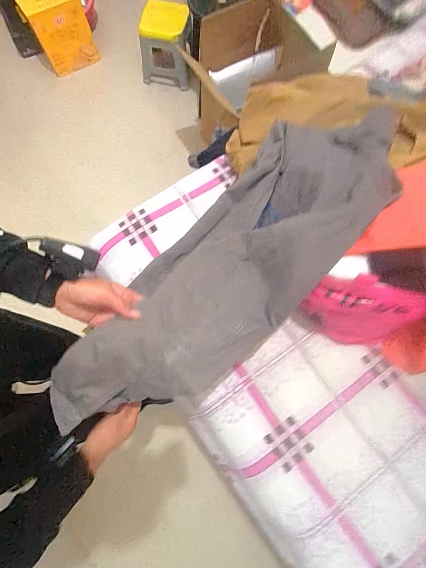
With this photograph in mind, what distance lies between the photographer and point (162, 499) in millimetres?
1258

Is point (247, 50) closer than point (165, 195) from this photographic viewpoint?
No

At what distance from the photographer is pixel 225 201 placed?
1.914ft

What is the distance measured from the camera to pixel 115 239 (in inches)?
26.81

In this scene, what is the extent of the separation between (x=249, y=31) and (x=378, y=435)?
1.659 meters

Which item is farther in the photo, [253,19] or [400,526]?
[253,19]

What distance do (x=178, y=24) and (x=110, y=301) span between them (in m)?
1.603

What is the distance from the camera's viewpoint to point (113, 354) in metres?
0.350

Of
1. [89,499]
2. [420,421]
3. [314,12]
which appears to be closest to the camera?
[420,421]

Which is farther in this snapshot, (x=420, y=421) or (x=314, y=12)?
(x=314, y=12)

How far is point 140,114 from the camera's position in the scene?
196.0 cm

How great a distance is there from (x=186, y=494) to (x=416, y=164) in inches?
59.29

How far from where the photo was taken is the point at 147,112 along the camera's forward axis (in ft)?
6.443

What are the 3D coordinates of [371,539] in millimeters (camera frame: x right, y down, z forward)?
(327, 526, 546)

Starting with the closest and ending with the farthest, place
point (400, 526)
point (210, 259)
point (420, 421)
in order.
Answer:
point (210, 259) → point (400, 526) → point (420, 421)

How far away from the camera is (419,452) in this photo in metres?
0.591

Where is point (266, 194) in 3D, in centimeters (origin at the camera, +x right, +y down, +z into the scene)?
(11.5, -19.5, 57.7)

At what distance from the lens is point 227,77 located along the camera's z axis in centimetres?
122.1

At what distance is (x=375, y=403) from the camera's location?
24.31 inches

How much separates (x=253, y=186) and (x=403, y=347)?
498mm

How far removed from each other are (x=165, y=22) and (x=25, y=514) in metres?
1.901

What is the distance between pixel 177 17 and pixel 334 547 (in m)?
2.057

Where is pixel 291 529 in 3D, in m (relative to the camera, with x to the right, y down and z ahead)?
(0.173, 0.538, 0.581)
